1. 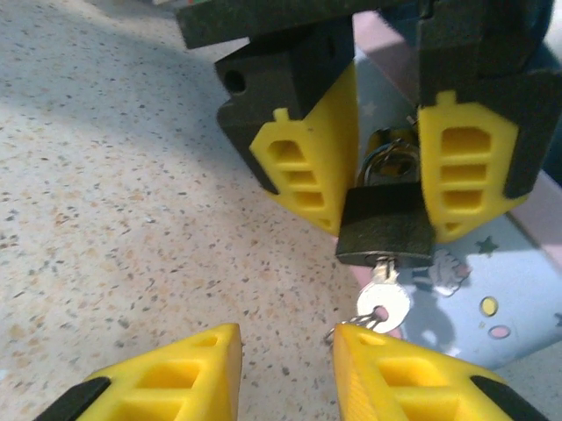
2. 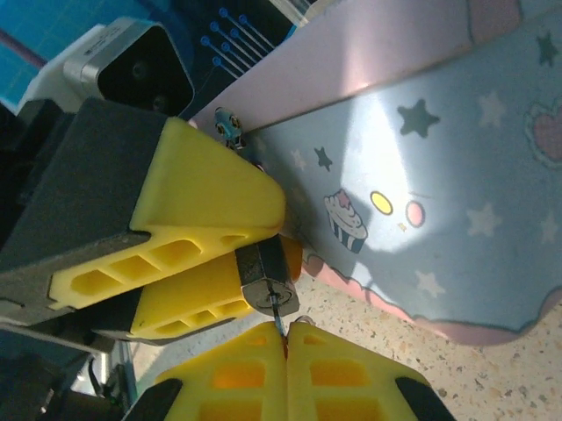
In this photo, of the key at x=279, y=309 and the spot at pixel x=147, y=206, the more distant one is the key at x=279, y=309.
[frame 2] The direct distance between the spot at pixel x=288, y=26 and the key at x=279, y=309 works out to eighty-one centimetres.
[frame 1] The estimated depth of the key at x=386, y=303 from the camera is eleven centimetres.
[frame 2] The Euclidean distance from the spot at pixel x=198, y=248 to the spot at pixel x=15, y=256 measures four centimetres.
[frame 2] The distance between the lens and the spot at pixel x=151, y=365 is forty centimetres.
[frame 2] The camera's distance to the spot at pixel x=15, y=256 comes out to seven centimetres.
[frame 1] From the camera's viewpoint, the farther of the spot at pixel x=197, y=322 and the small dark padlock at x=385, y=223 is the spot at pixel x=197, y=322.
